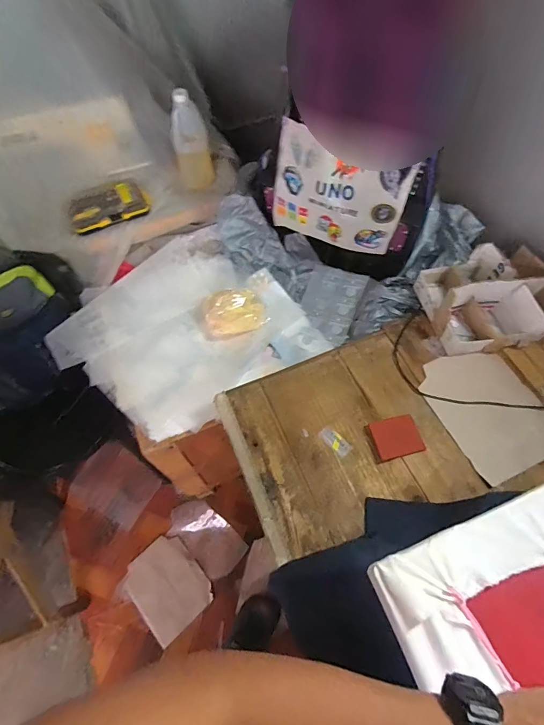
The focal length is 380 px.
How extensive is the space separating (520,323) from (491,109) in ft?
1.554

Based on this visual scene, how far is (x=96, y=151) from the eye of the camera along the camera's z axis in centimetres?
95.4

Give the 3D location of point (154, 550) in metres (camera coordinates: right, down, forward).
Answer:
(-0.403, 0.646, 1.314)

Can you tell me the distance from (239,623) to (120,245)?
1.159m

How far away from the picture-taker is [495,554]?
1.639 feet

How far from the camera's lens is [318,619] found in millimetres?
585

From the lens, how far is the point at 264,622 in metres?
1.136

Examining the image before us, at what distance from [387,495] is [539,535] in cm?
24.3

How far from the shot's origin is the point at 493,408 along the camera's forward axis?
0.778 m

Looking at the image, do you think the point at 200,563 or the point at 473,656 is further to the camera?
the point at 200,563

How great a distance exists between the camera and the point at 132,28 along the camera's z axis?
37.29 inches

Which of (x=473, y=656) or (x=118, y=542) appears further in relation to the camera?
(x=118, y=542)

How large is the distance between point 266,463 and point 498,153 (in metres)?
0.872

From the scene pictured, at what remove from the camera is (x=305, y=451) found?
74.9 cm

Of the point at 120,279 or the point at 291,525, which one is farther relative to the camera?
the point at 120,279

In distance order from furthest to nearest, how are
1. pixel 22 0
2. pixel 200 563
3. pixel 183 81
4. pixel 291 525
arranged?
pixel 200 563 → pixel 183 81 → pixel 22 0 → pixel 291 525

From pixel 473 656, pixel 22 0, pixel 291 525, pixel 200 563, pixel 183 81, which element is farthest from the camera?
pixel 200 563

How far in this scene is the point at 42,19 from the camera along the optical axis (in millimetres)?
813

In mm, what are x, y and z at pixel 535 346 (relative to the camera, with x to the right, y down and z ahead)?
(572, -35, 830)

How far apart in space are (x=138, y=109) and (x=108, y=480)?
118.1cm

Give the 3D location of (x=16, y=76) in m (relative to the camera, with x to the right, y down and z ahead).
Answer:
(-0.552, -0.619, 0.828)

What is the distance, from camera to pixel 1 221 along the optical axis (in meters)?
0.906

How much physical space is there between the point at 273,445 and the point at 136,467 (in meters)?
0.808
